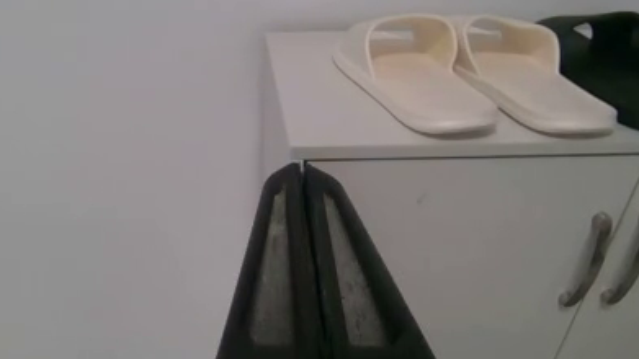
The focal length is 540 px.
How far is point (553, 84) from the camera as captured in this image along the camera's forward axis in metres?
0.393

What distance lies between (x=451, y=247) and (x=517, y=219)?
0.150 ft

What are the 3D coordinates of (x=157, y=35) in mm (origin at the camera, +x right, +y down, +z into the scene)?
(-160, -142, 517)

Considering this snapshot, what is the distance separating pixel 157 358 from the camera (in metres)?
0.732

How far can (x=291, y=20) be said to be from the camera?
0.534 meters

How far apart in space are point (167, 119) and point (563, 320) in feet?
1.349

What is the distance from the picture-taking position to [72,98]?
531mm

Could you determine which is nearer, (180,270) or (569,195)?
(569,195)

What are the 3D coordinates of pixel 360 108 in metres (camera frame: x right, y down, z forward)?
(0.026, -0.048, 0.369)

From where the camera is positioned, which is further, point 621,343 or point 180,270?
point 180,270

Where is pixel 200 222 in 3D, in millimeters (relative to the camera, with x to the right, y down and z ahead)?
(-144, 52, 626)

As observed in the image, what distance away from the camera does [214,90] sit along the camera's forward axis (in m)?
0.552

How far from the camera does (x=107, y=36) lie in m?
0.508

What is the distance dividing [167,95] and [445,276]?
0.332m

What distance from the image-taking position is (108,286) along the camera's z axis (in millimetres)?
653

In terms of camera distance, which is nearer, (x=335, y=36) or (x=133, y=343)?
(x=335, y=36)

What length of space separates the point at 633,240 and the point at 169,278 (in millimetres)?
494

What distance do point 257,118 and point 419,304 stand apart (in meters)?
0.275

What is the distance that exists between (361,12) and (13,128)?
1.246 feet

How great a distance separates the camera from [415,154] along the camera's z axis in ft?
1.079

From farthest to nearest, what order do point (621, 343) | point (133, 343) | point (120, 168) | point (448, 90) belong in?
point (133, 343)
point (120, 168)
point (621, 343)
point (448, 90)

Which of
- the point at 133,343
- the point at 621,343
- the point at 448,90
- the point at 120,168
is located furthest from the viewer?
the point at 133,343

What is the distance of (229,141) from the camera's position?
0.581m
